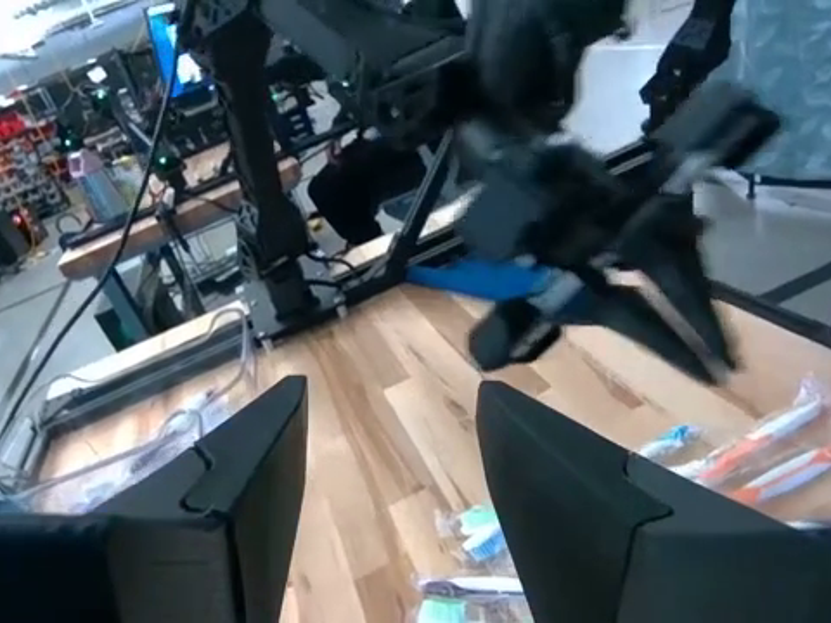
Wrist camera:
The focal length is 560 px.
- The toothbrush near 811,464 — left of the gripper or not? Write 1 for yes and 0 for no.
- 0
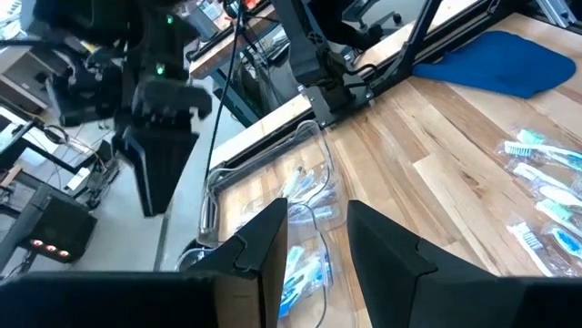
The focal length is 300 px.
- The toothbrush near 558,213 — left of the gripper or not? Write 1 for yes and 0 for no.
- 0
